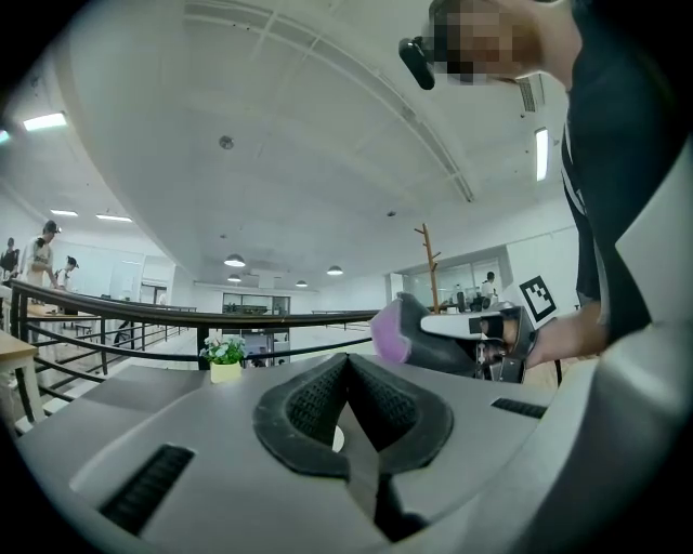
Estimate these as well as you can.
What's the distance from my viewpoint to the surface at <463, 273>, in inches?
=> About 193.1 in.
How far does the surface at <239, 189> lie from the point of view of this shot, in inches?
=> About 118.1 in.
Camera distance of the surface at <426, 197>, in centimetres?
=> About 362.0 cm.
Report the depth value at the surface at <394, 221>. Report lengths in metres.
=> About 4.829 m.
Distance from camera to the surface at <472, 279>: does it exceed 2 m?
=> Yep.
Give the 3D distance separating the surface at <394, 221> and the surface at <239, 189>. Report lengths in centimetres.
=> About 425.0 cm.
